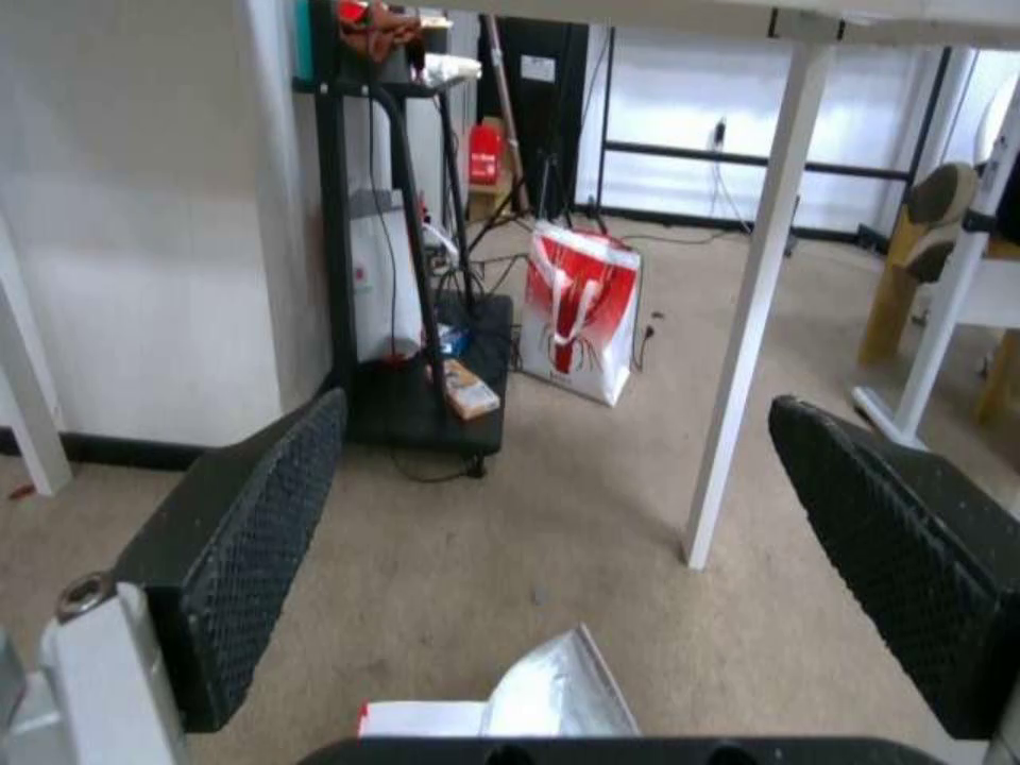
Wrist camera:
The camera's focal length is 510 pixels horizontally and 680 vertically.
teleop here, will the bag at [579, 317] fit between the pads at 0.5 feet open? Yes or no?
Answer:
no
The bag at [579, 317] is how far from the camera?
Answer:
Looks like 4.1 feet.
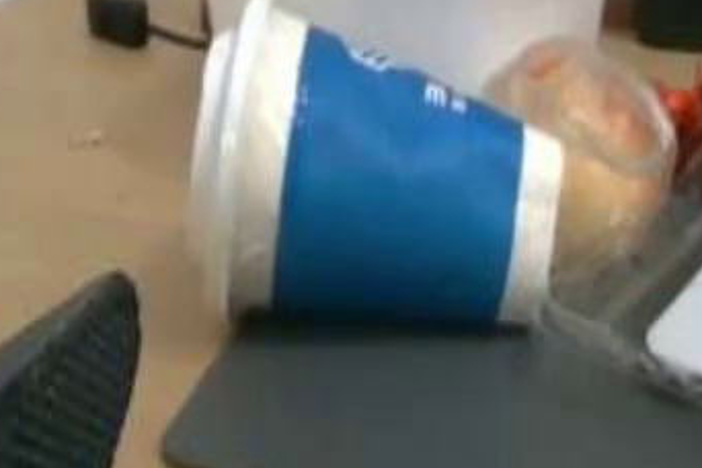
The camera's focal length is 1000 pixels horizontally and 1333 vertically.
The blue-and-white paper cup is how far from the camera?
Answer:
Looks like 1.0 feet.
